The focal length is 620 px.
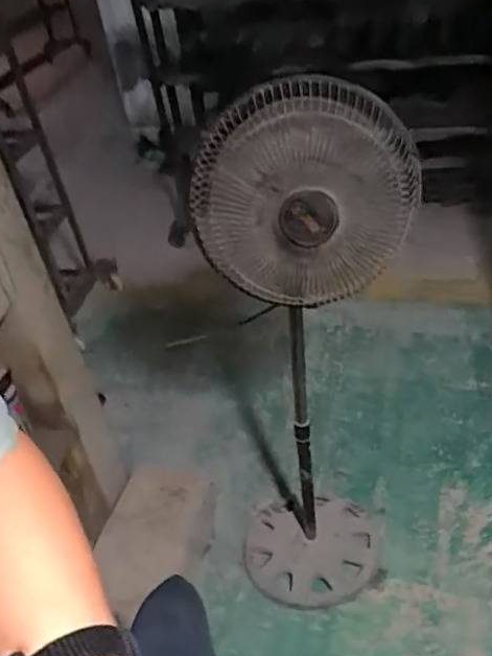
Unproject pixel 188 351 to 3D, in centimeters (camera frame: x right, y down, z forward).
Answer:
(-17.4, 7.8, 194.7)

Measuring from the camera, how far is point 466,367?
177.5 centimetres

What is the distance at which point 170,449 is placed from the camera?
1.53m

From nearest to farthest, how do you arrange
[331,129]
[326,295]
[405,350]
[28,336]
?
[331,129] → [326,295] → [28,336] → [405,350]

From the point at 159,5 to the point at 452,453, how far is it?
164.4 centimetres

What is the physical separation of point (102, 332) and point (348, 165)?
1.52 m

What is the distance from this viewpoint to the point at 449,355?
1837mm

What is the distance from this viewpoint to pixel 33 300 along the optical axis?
109.5 centimetres

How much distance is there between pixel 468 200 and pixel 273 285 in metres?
2.20

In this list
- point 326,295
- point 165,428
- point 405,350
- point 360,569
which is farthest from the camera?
point 405,350

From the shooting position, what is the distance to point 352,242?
746mm

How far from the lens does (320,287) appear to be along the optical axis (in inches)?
31.16

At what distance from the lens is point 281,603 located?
1212 mm

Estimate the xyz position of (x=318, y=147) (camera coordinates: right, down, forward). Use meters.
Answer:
(0.079, -0.188, 0.684)

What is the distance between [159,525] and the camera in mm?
1345

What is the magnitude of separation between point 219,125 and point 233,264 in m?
0.16

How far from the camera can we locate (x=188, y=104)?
2.16 metres

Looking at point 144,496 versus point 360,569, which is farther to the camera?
point 144,496

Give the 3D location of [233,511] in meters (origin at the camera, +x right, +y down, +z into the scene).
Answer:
(-0.029, 0.422, 1.384)

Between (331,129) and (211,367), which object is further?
(211,367)

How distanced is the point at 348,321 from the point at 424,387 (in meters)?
0.34

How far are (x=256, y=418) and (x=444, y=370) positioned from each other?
0.60m

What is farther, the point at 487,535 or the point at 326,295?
the point at 487,535
